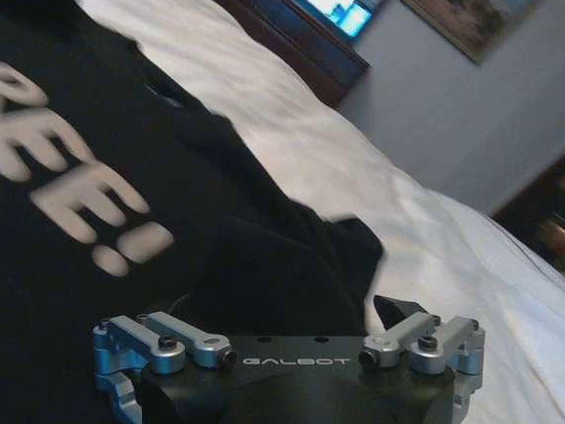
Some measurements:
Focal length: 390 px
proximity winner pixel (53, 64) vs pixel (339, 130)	pixel (53, 64)
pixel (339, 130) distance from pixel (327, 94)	6.3 feet
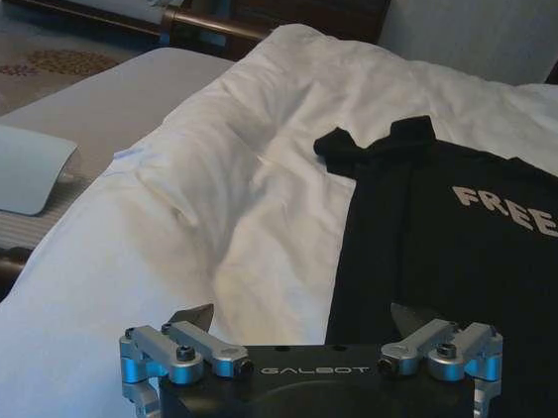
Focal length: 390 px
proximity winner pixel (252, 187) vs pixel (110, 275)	pixel (110, 275)
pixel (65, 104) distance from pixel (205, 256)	2.7 feet
